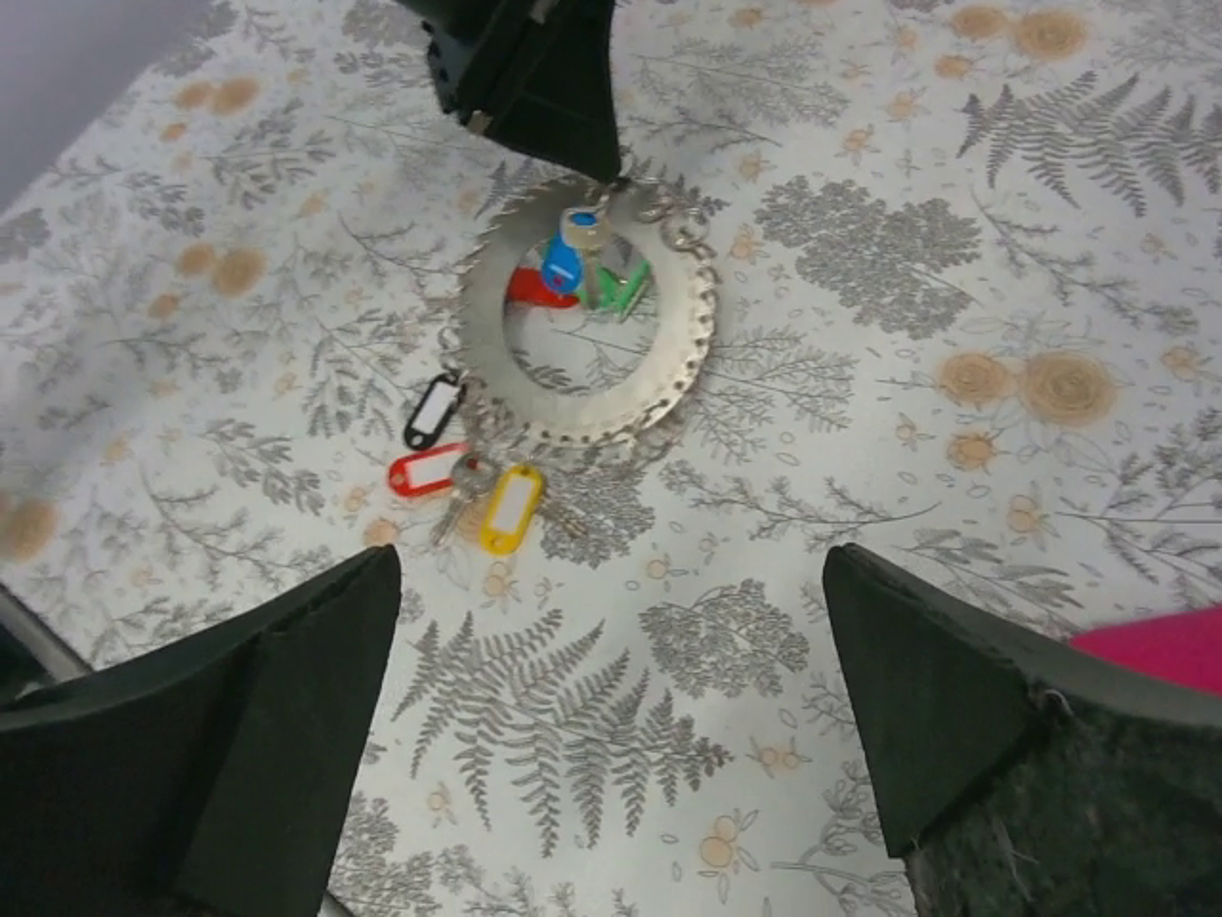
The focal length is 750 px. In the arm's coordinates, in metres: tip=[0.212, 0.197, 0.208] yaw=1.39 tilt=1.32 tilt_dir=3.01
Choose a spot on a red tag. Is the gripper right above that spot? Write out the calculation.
Red tag: at (422, 472)
Spot straight below the gripper: (721, 699)
Offset right in the image ≈ -0.150 m
Offset up in the image ≈ 0.120 m
Image right, in the arm's axes = (cos(yaw), sin(yaw)) = (cos(1.39), sin(1.39)) = (0.180, 0.984)
Image up, in the arm's axes = (-sin(yaw), cos(yaw)) = (-0.984, 0.180)
Move = offset right × image right + offset up × image up = -0.150 × (0.180, 0.984) + 0.120 × (-0.984, 0.180) = (-0.145, -0.126) m
New position = tip + move = (0.212, 0.197) + (-0.145, -0.126) = (0.067, 0.071) m
Length of the move = √((-0.145)² + (-0.126)²) = 0.192 m
Lined up (within 0.02 m)? 0.192 ≥ 0.02, so no
